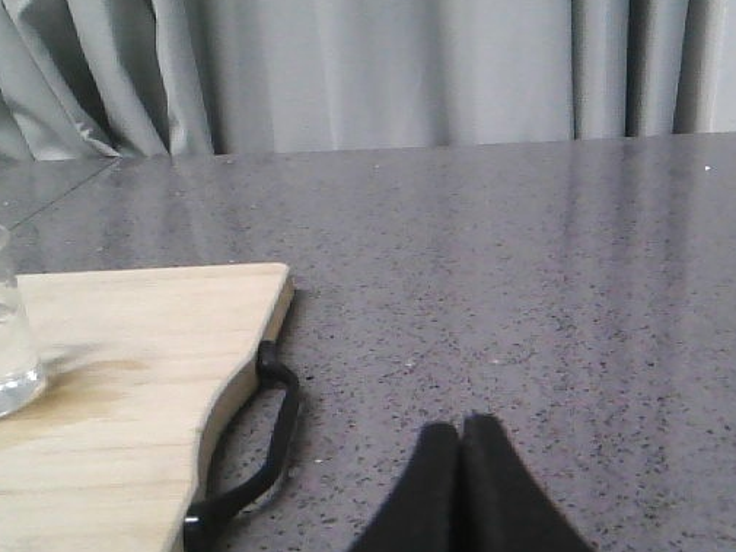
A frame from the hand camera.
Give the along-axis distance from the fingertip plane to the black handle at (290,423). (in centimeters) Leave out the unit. 13.2
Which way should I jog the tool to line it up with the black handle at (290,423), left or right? left
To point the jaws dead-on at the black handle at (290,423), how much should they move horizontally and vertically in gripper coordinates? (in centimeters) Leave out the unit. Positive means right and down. -6.4, 7.3
